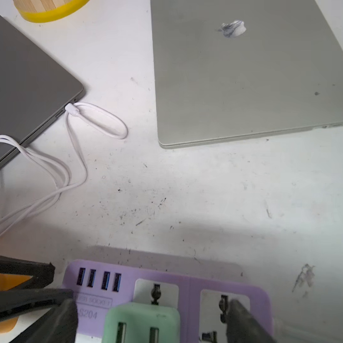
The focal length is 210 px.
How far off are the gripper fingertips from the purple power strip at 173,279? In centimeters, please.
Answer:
7.1
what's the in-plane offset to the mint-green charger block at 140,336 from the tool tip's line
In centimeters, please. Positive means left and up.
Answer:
(+0.5, -3.3)
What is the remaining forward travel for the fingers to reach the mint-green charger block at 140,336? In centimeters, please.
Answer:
0.9
